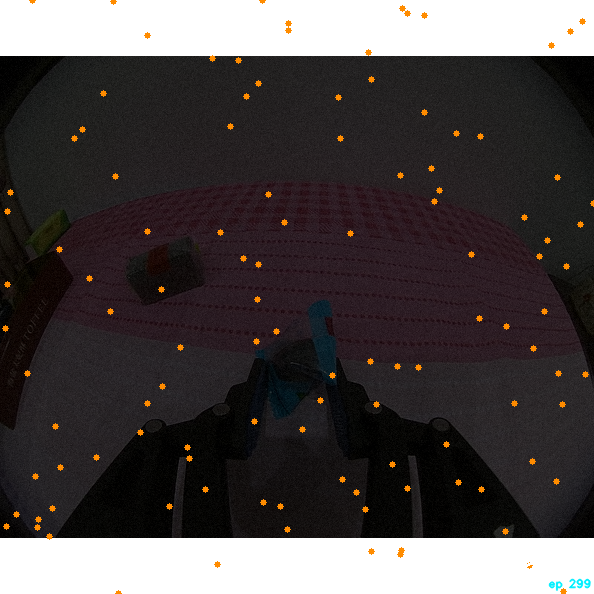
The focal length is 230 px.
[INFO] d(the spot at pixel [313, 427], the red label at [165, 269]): 14.5 cm
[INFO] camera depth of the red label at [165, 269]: 14.8 cm
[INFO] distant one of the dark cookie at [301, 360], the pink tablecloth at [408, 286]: The pink tablecloth
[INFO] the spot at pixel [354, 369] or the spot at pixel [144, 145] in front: The spot at pixel [354, 369]
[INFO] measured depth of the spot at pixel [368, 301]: 15.9 cm
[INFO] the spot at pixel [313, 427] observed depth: 10.7 cm
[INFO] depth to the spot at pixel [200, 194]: 30.2 cm
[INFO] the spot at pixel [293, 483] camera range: 8.8 cm
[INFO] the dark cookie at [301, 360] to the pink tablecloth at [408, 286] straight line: 11.9 cm
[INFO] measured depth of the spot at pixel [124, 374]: 12.3 cm
